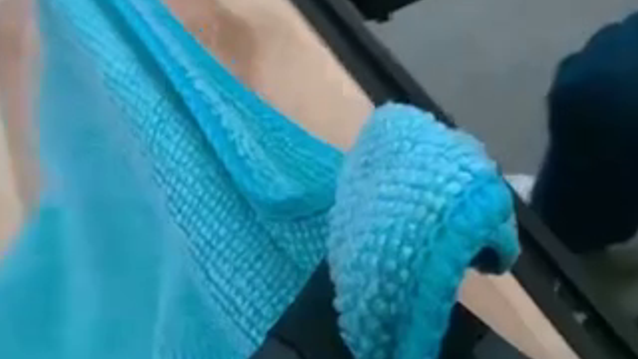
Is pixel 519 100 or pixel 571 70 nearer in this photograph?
pixel 571 70

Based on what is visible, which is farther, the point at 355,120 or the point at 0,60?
the point at 0,60

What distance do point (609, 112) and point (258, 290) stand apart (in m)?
0.607

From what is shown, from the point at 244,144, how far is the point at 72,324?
10.9 cm

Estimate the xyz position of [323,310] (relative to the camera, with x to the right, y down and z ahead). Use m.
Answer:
(0.001, 0.016, 0.081)

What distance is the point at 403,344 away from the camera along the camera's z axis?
73 mm

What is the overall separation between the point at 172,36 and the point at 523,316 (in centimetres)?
13.0

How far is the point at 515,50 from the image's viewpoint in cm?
144.6

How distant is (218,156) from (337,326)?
0.060m

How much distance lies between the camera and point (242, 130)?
13.1 cm

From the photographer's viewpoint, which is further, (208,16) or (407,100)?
(208,16)

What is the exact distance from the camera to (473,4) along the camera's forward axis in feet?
5.116

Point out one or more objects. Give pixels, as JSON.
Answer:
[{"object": "towel", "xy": [415, 240]}]

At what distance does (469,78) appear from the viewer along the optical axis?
1.408m

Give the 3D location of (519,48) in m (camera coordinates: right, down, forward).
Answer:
(0.445, -0.291, 1.448)

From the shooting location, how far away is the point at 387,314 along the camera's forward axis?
76mm

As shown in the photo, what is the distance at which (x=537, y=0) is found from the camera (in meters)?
1.536

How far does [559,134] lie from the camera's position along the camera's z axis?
717 mm
